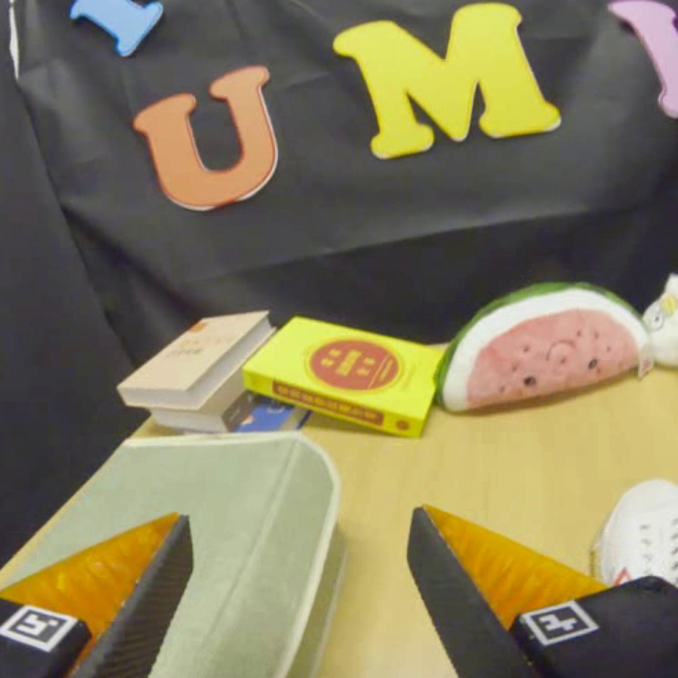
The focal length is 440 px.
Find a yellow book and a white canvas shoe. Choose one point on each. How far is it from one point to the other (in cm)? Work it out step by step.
Yellow book: at (341, 370), depth ≈ 59.7 cm
White canvas shoe: at (641, 553), depth ≈ 21.9 cm
Gap in the image plane ≈ 24.9 cm
Depth gap = 59.7 − 21.9 = 37.8 cm
Total distance = √(gap in the image plane² + depth gap²) = √(24.9² + 37.8²) = 45.3 cm
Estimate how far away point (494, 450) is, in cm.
47.3
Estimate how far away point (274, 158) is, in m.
0.792
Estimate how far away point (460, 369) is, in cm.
53.7
